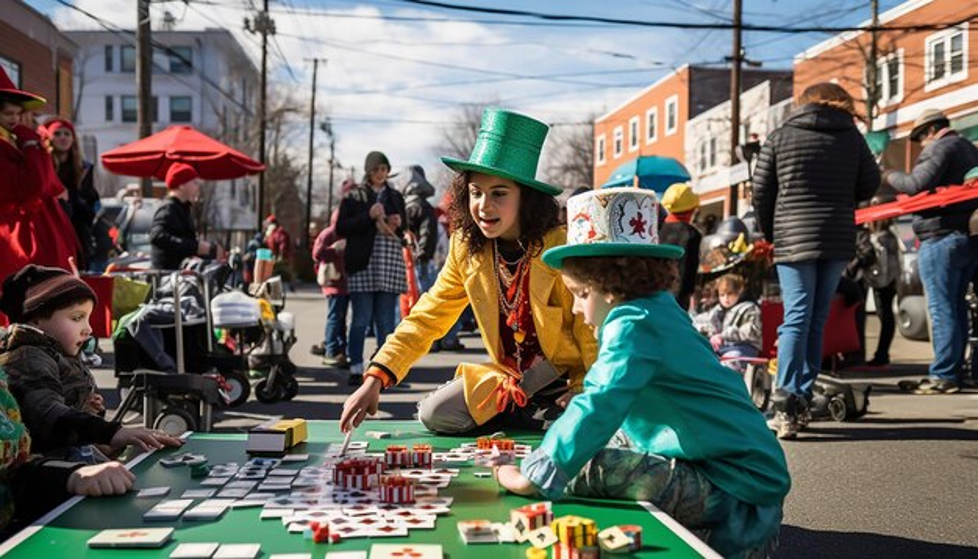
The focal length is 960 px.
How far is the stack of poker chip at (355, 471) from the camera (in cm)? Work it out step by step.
Endpoints: (332, 473), (381, 473)
Actual size ≈ 14.3 cm
Apparent size = 381 - 332 = 49 px
Depth = focal length * actual size / apparent size = 960 * 14.3 / 49 = 280.2 cm
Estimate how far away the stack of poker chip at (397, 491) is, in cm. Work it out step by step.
Endpoints: (379, 489), (415, 489)
Actual size ≈ 9.6 cm
Apparent size = 415 - 379 = 36 px
Depth = focal length * actual size / apparent size = 960 * 9.6 / 36 = 256.0 cm
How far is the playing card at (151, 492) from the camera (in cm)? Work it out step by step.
Endpoints: (136, 493), (169, 491)
Actual size ≈ 9.3 cm
Apparent size = sqrt((169 - 136)^2 + (493 - 491)^2) = 33 px
Depth = focal length * actual size / apparent size = 960 * 9.3 / 33 = 270.5 cm
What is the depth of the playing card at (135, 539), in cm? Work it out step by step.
Endpoints: (87, 540), (171, 537)
Actual size ≈ 18.9 cm
Apparent size = sqrt((171 - 87)^2 + (540 - 537)^2) = 84 px
Depth = focal length * actual size / apparent size = 960 * 18.9 / 84 = 216.0 cm
